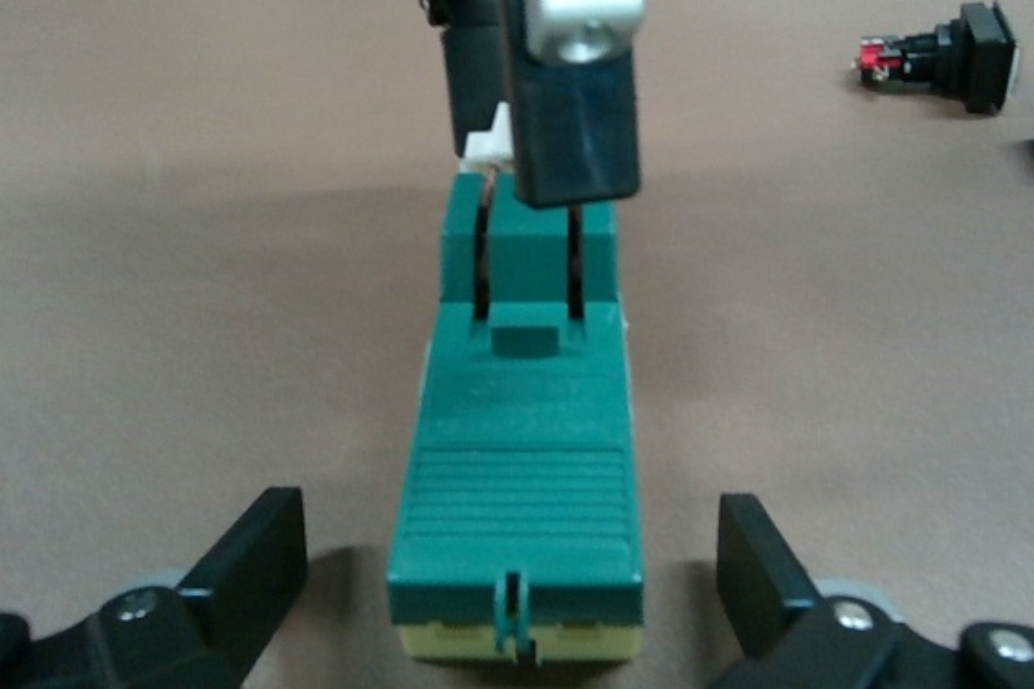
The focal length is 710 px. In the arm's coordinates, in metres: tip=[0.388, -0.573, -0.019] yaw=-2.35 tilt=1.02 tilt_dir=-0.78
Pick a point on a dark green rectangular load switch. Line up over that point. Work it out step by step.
Dark green rectangular load switch: at (516, 460)
Going straight down, the gripper lands at: (511, 532)
Error right in the picture ~ 0.004 m
Error up in the picture ~ -0.010 m, after correcting for the viewing angle (in raw pixels, the point is above the landing spot)
Picture right, in the arm's axes = (cos(yaw), sin(yaw)) = (cos(-2.35), sin(-2.35)) = (-0.703, -0.711)
Picture up, in the arm's axes = (-sin(yaw), cos(yaw)) = (0.711, -0.703)
Move = error right * picture right + error up * picture up = 0.004 * (-0.703, -0.711) + (-0.010) * (0.711, -0.703) = (-0.010, 0.004) m
Target = tip + move = (0.388, -0.573) + (-0.010, 0.004) = (0.378, -0.569) m
Length of the move = sqrt((-0.010)**2 + 0.004**2) = 0.011 m
Lined up already (within 0.02 m)? 0.011 < 0.02, so yes
